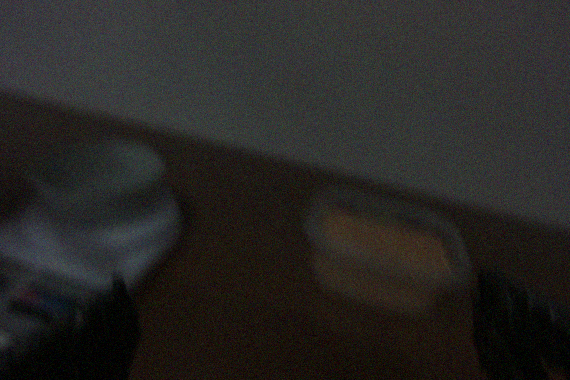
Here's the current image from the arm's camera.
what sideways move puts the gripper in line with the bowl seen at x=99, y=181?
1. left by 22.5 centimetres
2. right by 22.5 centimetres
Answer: 1.
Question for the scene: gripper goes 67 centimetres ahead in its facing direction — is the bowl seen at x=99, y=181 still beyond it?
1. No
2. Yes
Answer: 1.
